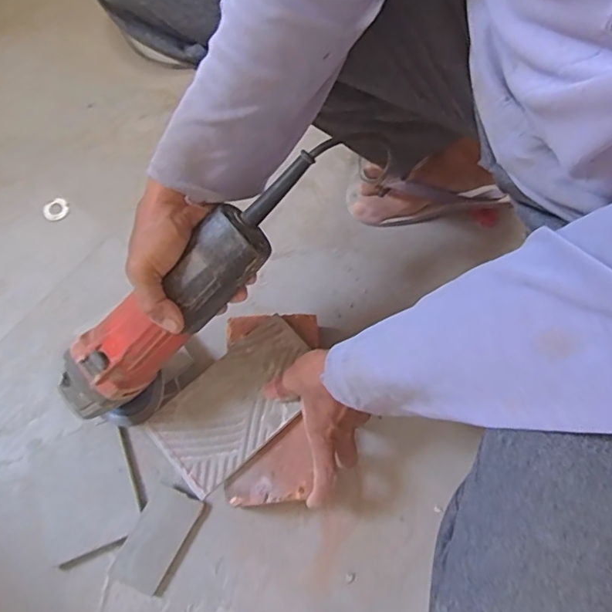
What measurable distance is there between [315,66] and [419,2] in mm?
100

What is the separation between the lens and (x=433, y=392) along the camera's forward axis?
369 mm

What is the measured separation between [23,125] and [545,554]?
0.76m

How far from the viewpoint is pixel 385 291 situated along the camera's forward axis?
24.41 inches

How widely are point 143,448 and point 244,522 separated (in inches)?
5.12

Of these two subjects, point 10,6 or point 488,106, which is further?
point 10,6

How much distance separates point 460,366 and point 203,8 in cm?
31.7

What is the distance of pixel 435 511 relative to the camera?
53.4 cm

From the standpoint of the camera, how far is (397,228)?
0.64m

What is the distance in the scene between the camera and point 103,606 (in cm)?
52.0

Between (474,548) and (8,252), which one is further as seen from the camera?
(8,252)

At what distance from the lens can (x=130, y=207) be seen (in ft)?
2.21

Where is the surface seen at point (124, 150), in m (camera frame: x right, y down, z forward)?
(-0.235, -0.203, 0.701)

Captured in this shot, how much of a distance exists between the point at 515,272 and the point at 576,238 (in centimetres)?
4.2

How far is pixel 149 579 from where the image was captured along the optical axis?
1.699 ft

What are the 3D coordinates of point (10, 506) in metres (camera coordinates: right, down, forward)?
(-0.297, 0.202, 0.554)

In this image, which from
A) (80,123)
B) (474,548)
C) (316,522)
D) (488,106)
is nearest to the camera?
(474,548)

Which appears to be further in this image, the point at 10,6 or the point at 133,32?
the point at 10,6

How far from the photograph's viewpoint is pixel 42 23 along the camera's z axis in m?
0.77

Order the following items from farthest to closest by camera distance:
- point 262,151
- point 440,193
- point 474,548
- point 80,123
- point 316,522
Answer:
point 80,123 > point 440,193 > point 316,522 > point 262,151 > point 474,548

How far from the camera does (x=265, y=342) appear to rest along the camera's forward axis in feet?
1.79

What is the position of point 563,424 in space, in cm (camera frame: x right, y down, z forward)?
(13.7, 6.3, 27.5)

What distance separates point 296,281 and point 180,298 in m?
0.23
